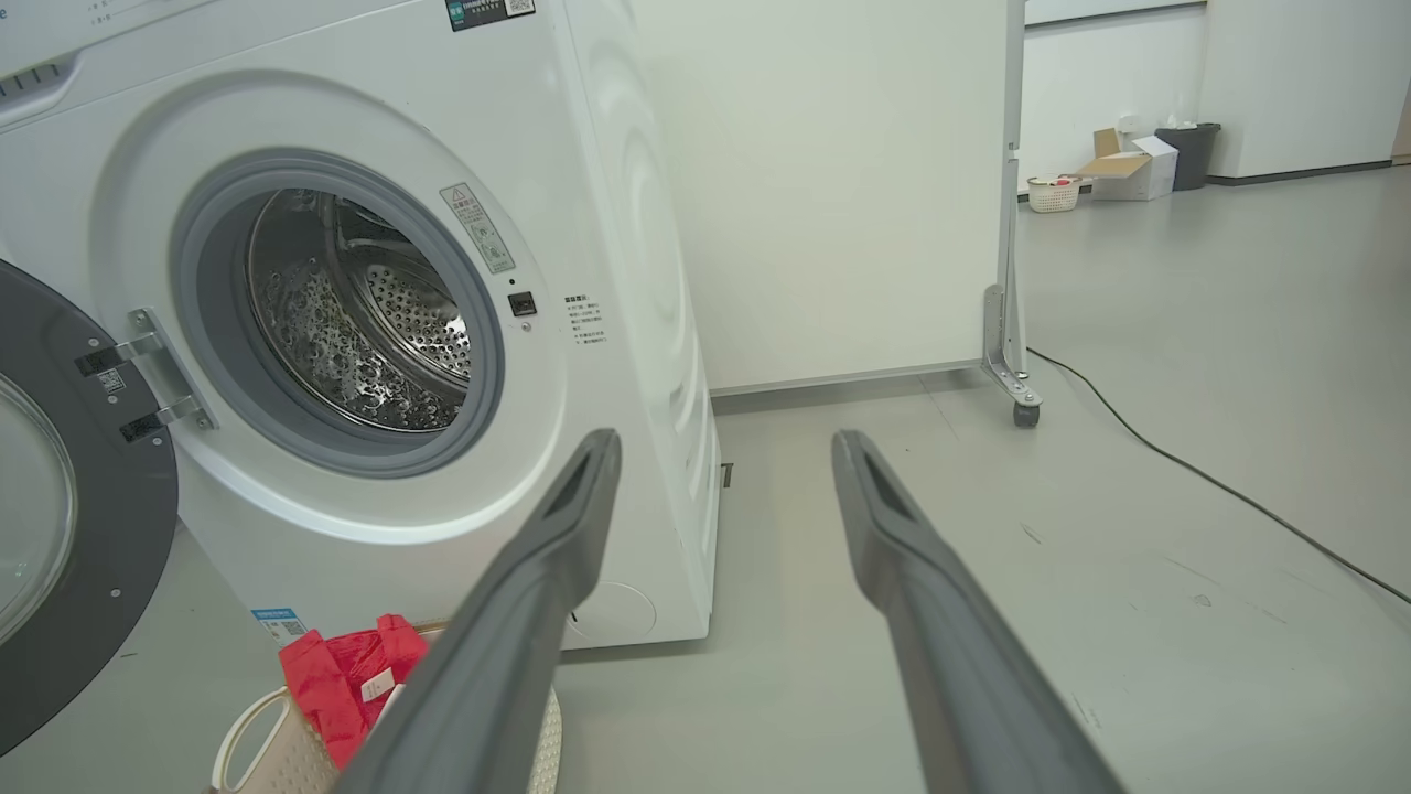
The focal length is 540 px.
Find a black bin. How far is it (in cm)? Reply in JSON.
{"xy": [1193, 141], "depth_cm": 259.1}
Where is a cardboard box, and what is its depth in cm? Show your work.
Position in the image: (1133, 174)
Endpoints: (1090, 161), (1174, 176)
Span in the image = √((1174 - 1090)² + (176 - 161)²) = 85 px
Real span ≈ 39.7 cm
Distance from the camera = focal length × real span / span in the image = 540 × 39.7 / 85 = 252.2 cm
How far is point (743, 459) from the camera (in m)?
1.06
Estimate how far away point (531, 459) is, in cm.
55.7
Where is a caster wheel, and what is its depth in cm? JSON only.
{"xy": [1026, 411], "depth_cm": 95.2}
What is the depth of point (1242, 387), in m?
0.95
